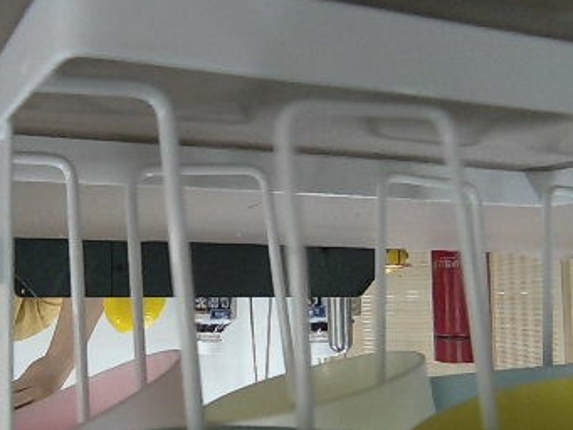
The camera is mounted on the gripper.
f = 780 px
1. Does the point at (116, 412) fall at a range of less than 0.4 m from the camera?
yes
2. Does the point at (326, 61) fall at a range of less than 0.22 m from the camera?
yes
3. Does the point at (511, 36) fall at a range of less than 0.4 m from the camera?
yes
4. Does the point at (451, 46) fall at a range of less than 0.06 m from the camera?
no
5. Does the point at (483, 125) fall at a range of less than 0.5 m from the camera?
yes
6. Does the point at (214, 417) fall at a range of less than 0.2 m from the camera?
no
